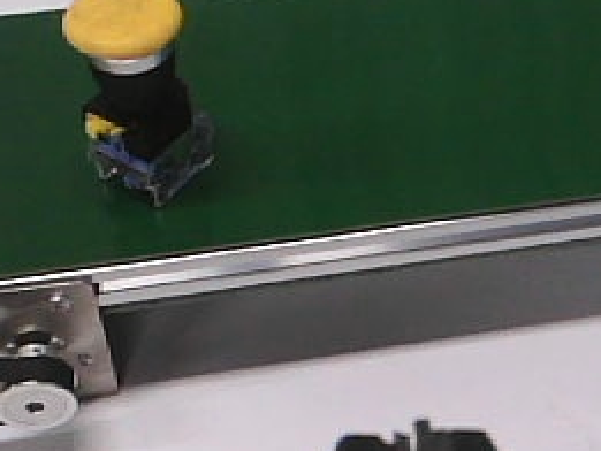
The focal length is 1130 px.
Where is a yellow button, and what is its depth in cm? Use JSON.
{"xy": [120, 21], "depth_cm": 36.9}
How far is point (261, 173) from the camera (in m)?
0.420
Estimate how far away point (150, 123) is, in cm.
38.8
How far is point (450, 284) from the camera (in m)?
0.476
